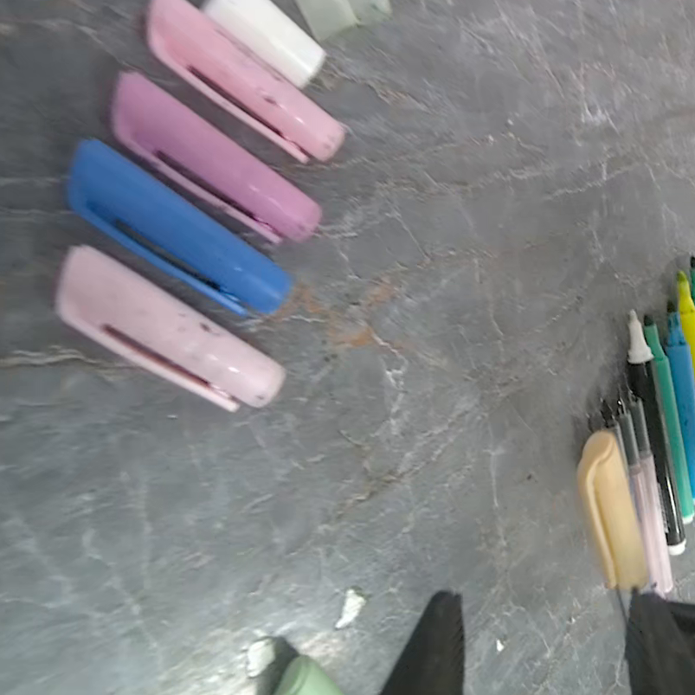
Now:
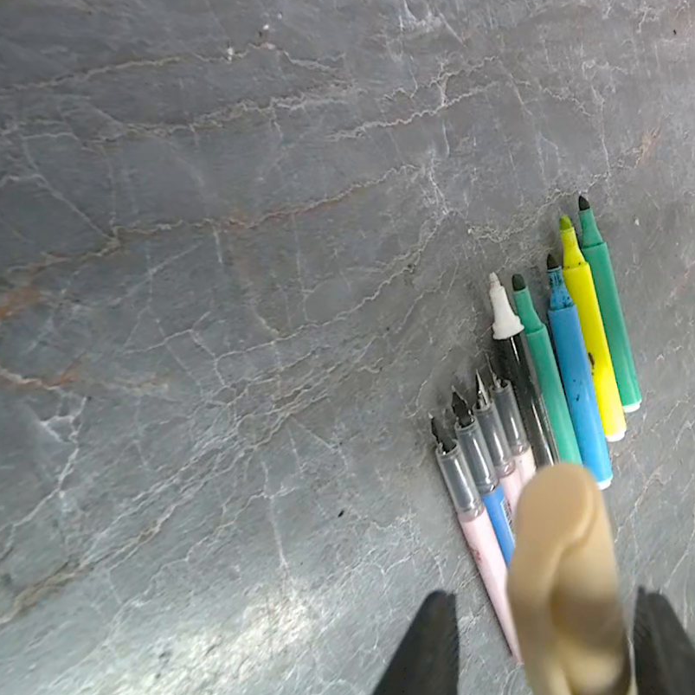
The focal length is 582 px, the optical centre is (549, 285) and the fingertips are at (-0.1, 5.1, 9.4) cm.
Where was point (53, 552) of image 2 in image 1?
[386, 459]
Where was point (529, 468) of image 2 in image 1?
[651, 470]
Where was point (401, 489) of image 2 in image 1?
[564, 469]
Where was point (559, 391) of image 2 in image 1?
[675, 413]
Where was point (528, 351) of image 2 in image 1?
[655, 376]
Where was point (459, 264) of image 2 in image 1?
[608, 301]
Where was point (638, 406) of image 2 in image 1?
out of view
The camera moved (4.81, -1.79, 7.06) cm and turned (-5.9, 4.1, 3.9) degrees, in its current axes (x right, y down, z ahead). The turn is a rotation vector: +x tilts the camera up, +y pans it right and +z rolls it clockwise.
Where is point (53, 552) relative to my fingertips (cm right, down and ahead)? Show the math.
Match in image 1: (386, 459)
Lens distortion: small
With the camera's turn undone = (386, 459) rotated by (5.9, -4.1, -3.9) degrees = (355, 410)
Parallax in x = 355 - 53 = 302 px
Pixels from centre = 355 - 549 = -194 px
Depth = (focal length * move right - pixels from centre * move ahead) / parallax = (582 * 4.81 - (-194) * 7.06) / 302 = (2799.42 - (-1369.64)) / 302 = 4169.06 / 302 = 13.8 cm
Right of the camera: about -11.8 cm
Down from the camera: about 5.9 cm
From the fingertips = (right, down, depth) - fingertips = (-11.8, 5.9, 13.8) - (-0.1, 5.1, 9.4) = (-11.7, 0.8, 4.4) cm
Is that point where the fingertips would close? no
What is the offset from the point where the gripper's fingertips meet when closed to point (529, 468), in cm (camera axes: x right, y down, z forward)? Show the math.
Match in image 1: (651, 470)
Lens distortion: small
With the camera's turn undone = (651, 470) rotated by (5.9, -4.1, -3.9) degrees = (616, 399)
Parallax in x = 616 - 529 = 87 px
Pixels from centre = 616 - 549 = 67 px
Depth = (focal length * move right - pixels from centre * move ahead) / parallax = (582 * 4.81 - 67 * 7.06) / 87 = (2799.42 - 473.02) / 87 = 2326.4 / 87 = 26.7 cm
Right of the camera: about -1.0 cm
Down from the camera: about 7.9 cm
From the fingertips = (right, down, depth) - fingertips = (-1.0, 7.9, 26.7) - (-0.1, 5.1, 9.4) = (-0.9, 2.8, 17.3) cm
Is that point where the fingertips would close? no
